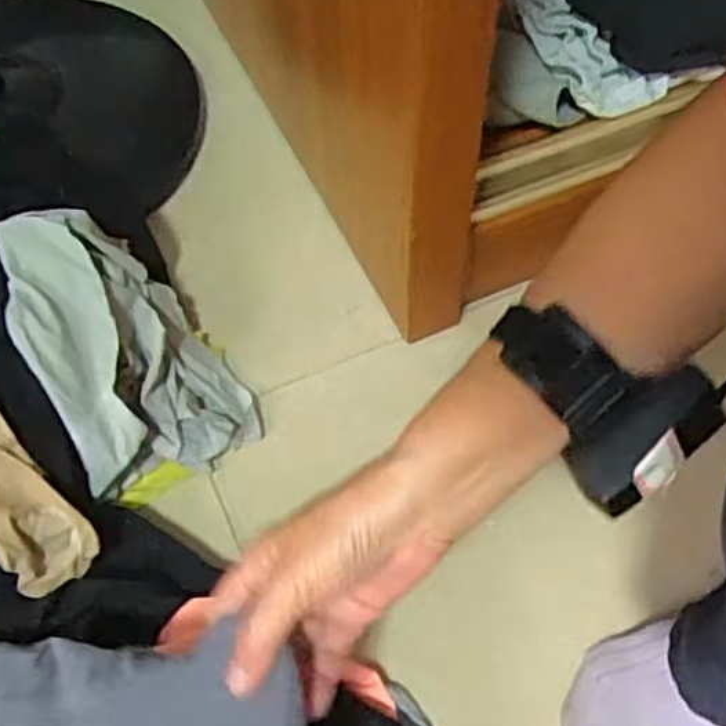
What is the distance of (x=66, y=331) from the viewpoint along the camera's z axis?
57.0 cm

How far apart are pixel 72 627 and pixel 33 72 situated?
0.512 m

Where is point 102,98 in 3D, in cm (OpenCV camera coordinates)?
(-24.0, -24.4, 78.0)

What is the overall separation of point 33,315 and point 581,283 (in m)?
0.365

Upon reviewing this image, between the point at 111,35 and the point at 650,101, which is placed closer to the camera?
the point at 650,101

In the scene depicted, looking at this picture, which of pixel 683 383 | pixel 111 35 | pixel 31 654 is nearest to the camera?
pixel 683 383

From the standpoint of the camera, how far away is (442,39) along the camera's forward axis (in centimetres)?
48.0

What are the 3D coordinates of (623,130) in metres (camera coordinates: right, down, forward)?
(0.210, -0.188, 0.684)

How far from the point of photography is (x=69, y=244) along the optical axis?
561 millimetres

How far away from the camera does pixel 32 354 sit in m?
0.551

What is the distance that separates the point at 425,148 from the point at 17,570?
370 millimetres

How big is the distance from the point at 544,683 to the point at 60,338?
1.296 feet

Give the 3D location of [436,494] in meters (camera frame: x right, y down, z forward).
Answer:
(0.033, 0.060, 0.382)

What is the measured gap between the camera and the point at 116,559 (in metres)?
0.599

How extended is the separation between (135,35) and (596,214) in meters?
0.607

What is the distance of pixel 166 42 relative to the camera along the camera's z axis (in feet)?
2.699

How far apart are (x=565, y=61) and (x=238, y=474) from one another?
0.419 metres

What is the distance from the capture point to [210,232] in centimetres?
72.8

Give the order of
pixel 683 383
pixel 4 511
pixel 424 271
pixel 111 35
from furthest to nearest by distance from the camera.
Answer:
pixel 111 35
pixel 424 271
pixel 4 511
pixel 683 383

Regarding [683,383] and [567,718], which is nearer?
[683,383]

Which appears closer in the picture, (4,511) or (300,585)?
(300,585)

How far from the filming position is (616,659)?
544 mm

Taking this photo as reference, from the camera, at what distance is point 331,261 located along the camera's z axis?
2.372ft
